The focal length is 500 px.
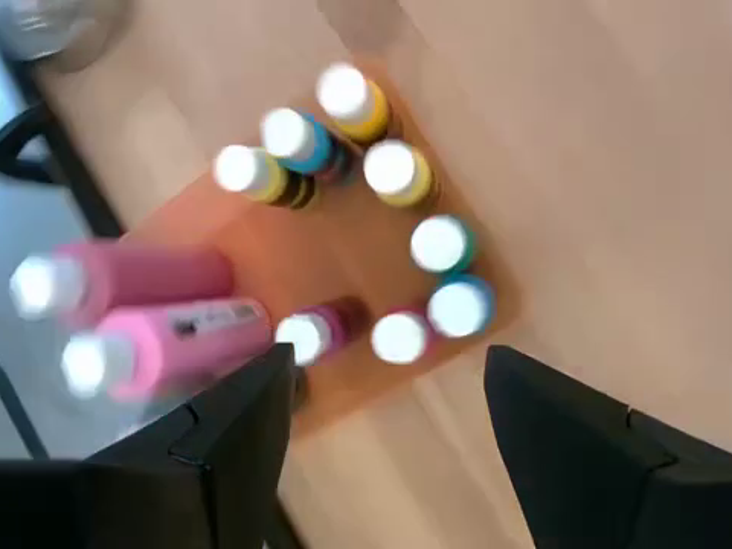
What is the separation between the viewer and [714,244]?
308mm

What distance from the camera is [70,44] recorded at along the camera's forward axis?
1.291 ft

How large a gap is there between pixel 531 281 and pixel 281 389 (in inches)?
10.85

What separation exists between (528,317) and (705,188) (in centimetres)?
13.0

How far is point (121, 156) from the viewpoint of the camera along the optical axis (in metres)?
0.418

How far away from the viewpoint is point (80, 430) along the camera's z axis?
4.880 feet

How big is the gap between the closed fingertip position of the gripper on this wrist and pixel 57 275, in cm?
21.4

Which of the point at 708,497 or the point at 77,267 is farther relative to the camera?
the point at 77,267

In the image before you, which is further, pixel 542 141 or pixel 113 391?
pixel 542 141

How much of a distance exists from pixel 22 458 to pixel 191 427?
1.941 m

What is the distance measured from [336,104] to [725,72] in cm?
23.6

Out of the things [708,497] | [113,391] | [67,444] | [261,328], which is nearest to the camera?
[708,497]

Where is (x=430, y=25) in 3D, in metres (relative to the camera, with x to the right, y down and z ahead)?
(0.045, -0.175, 0.348)

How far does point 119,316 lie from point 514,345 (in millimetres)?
248

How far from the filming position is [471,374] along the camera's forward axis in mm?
347

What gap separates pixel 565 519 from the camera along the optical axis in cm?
7.6

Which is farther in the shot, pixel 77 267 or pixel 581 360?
pixel 581 360

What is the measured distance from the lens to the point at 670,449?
0.210ft

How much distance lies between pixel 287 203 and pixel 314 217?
41mm

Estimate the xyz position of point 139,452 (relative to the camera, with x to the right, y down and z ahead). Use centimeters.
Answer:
(-2.8, 2.2, 5.9)

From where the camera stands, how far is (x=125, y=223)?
41.8cm

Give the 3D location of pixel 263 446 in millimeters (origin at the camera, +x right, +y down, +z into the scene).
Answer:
(-17, 28, 80)

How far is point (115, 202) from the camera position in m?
0.420

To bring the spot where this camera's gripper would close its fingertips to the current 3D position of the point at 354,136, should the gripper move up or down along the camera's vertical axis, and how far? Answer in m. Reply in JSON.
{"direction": "up", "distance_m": 0.102}

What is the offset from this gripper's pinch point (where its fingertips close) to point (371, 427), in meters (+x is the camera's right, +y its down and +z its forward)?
(-0.001, 0.094, 0.257)

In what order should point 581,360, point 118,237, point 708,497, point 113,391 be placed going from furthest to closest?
point 118,237
point 581,360
point 113,391
point 708,497

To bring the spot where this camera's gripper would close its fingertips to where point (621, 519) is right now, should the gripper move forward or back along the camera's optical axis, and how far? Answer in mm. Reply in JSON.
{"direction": "back", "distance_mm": 46}
